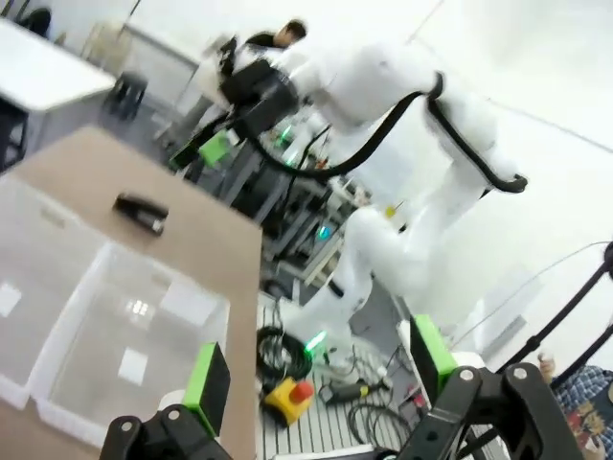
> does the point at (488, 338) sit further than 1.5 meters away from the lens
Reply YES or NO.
NO
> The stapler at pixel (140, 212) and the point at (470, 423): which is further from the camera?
the stapler at pixel (140, 212)
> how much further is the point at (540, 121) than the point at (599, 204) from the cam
0.86 meters
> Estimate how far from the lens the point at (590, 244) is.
2.05 meters
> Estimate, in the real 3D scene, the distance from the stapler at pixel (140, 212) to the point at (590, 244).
2.88 meters
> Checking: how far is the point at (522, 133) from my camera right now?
3.16 meters
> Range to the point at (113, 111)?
3.03 meters
